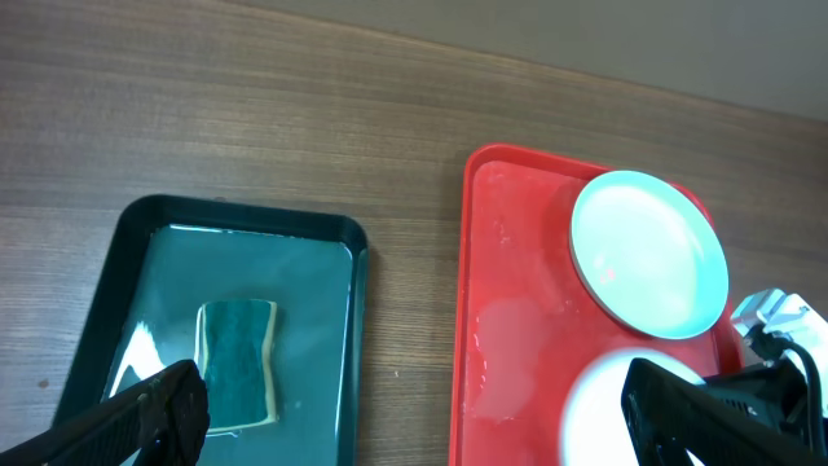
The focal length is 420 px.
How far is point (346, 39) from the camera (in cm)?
47.4
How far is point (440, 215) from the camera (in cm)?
41.5
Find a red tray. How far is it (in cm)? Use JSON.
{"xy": [536, 330], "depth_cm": 38.8}
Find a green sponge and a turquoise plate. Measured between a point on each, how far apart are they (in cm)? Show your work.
Green sponge: at (234, 322), depth ~ 30.6 cm
Turquoise plate: at (648, 254), depth ~ 44.9 cm
Offset in the image plane ~ 38.6 cm
Depth offset = 44.9 - 30.6 = 14.3 cm
Straight-line distance = sqrt(offset in the image plane**2 + depth offset**2) = sqrt(38.6**2 + 14.3**2) = 41.2 cm
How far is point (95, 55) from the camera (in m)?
0.397
